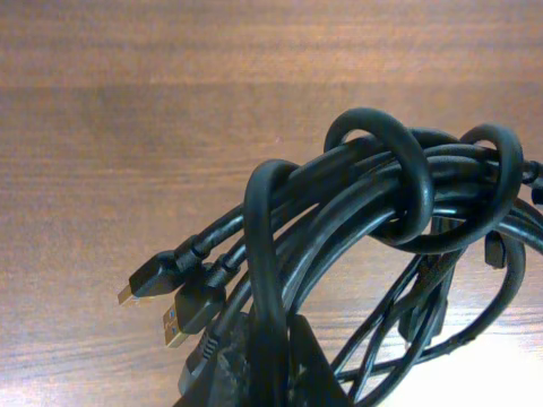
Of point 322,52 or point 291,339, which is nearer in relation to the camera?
point 291,339

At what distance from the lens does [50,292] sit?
13.59 inches

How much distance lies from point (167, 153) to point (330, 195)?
0.291 m

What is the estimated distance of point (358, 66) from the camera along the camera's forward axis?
378 mm

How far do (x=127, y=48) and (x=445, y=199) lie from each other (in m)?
0.355

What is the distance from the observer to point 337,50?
37.7cm

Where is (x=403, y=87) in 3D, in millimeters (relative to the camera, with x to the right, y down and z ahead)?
(138, -122, 382)

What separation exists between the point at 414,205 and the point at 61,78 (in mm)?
373

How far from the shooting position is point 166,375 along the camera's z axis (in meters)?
0.351

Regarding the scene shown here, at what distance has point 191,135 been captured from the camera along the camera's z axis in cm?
36.2

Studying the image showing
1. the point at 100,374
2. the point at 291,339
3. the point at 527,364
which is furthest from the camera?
the point at 527,364

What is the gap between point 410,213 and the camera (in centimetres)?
9.4

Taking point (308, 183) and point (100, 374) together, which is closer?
point (308, 183)

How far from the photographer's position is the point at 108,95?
356 mm

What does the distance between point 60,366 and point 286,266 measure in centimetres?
35.1

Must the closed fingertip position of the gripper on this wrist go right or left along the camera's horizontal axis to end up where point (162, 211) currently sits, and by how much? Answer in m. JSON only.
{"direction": "left", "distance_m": 0.106}

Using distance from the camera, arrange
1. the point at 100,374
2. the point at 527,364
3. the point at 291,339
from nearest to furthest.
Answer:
the point at 291,339 < the point at 100,374 < the point at 527,364

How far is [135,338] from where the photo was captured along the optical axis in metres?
0.350

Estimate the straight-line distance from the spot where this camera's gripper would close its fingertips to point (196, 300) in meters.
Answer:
0.032

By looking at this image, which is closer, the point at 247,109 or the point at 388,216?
the point at 388,216

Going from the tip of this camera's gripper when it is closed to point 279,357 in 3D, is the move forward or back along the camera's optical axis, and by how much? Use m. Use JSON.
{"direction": "back", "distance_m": 0.018}

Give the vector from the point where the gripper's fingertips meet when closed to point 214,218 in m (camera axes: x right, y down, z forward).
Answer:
(-0.056, -0.019, 0.266)

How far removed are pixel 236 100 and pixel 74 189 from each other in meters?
0.178

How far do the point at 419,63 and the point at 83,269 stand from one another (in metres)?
0.397

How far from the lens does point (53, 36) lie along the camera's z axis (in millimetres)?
354

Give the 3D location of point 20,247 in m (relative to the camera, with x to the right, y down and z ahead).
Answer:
(-0.235, 0.041, 0.345)

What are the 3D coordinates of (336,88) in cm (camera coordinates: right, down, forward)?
(6.7, -11.8, 37.6)
